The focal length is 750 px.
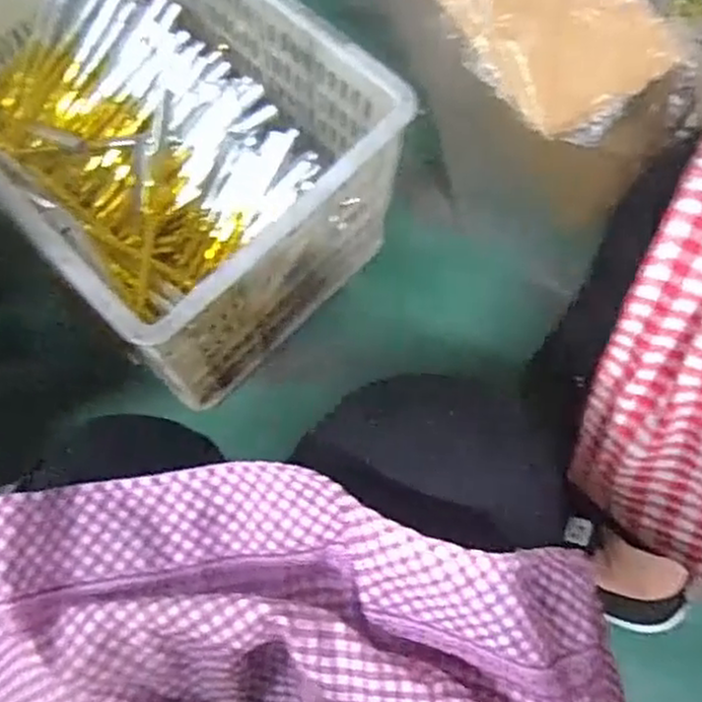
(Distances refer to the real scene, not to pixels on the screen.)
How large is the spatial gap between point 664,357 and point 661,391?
0.081 feet

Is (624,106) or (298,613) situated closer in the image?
(298,613)

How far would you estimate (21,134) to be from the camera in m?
0.807

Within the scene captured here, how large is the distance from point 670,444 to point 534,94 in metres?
0.292

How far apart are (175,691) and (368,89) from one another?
494 millimetres

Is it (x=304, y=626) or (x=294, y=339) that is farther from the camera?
(x=294, y=339)

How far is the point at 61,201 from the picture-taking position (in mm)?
732

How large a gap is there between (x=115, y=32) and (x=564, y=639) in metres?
0.711

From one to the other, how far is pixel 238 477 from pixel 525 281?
0.613 meters

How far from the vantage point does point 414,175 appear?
2.688ft

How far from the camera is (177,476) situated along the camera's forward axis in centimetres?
36.2

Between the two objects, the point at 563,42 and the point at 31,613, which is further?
the point at 563,42

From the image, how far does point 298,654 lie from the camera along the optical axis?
317mm

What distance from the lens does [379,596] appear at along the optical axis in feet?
1.084

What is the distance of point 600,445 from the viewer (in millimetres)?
570

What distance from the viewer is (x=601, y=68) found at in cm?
60.0

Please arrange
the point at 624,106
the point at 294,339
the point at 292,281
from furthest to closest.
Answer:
the point at 294,339 > the point at 292,281 > the point at 624,106

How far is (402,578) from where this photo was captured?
0.321m

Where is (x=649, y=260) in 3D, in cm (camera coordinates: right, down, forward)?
(18.1, -5.5, 47.2)

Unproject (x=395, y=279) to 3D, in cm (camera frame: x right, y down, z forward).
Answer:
(5.0, -8.3, 86.9)

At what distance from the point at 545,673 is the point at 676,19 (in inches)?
30.45

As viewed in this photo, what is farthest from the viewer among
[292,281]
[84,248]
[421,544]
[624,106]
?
[292,281]

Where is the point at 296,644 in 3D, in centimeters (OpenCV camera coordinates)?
(-2.3, 12.2, 31.5)
